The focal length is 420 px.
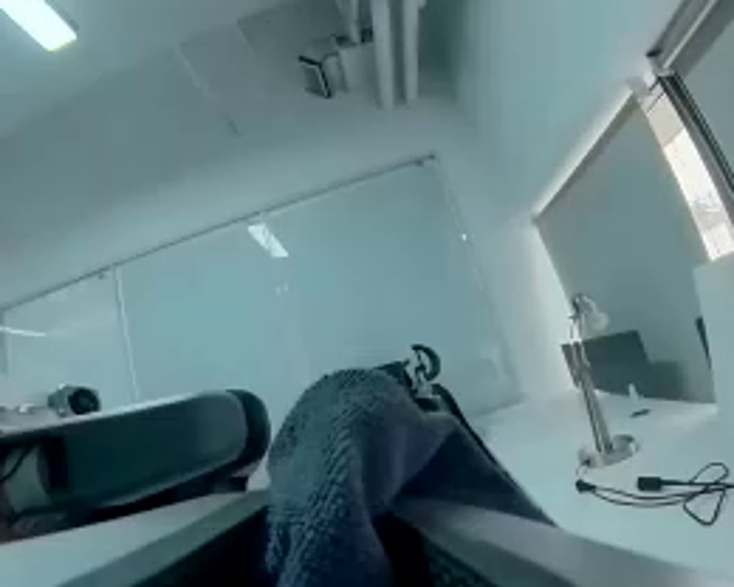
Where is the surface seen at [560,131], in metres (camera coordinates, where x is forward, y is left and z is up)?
(1.537, -0.758, 0.628)

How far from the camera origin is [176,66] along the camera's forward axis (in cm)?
286.3

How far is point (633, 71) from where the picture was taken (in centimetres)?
115.9

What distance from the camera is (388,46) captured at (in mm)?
2160

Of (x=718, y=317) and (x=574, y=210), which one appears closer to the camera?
(x=718, y=317)

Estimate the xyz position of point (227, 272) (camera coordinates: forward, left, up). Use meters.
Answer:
(2.678, 0.910, 0.139)

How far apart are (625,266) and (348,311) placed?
1.535 m

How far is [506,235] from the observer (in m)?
2.588

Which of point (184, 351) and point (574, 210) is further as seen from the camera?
point (184, 351)

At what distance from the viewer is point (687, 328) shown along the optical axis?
130.4cm

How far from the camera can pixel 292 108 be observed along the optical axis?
282.5 centimetres

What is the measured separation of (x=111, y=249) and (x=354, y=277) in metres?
1.768

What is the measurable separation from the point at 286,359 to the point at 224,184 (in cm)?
126.9

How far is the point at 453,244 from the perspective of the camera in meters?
2.611

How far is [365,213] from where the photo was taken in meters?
2.685

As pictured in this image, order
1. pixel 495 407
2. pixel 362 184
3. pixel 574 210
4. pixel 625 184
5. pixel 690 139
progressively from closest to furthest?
pixel 690 139 → pixel 625 184 → pixel 574 210 → pixel 495 407 → pixel 362 184

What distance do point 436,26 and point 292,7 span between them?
1.086 metres

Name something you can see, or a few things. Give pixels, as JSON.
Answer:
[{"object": "dark blue cloth", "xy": [343, 551]}]
